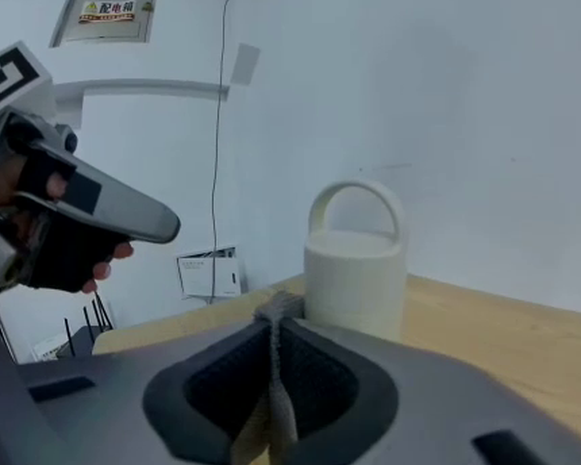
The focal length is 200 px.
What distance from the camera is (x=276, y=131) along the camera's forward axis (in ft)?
2.441

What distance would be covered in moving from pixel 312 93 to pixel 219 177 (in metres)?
0.569

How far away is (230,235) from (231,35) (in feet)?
3.300

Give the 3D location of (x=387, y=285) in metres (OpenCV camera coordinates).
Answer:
(0.044, 0.025, 0.088)

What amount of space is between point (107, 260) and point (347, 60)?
0.645 metres

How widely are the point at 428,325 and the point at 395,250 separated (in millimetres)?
274

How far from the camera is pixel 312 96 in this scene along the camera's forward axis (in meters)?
0.562

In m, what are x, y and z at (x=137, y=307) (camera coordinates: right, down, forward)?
(-0.689, 0.354, 0.761)

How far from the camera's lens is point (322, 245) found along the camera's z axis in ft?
0.339

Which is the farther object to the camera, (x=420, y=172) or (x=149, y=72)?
(x=149, y=72)

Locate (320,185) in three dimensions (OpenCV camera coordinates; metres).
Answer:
(0.095, -0.143, 0.615)

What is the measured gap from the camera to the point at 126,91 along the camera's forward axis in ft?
1.945

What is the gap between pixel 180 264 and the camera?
2.792 feet

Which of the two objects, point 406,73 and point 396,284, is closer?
point 396,284

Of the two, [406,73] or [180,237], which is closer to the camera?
[406,73]

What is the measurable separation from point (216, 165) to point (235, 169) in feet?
0.317

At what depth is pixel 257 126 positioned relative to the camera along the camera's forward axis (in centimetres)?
84.5

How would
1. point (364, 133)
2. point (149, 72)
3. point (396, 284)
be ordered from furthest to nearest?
1. point (149, 72)
2. point (364, 133)
3. point (396, 284)

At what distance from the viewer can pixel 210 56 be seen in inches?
28.20

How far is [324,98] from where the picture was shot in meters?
0.527

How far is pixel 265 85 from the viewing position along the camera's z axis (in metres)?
0.746

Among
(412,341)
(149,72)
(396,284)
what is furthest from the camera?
(149,72)

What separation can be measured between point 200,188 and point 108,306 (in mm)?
687
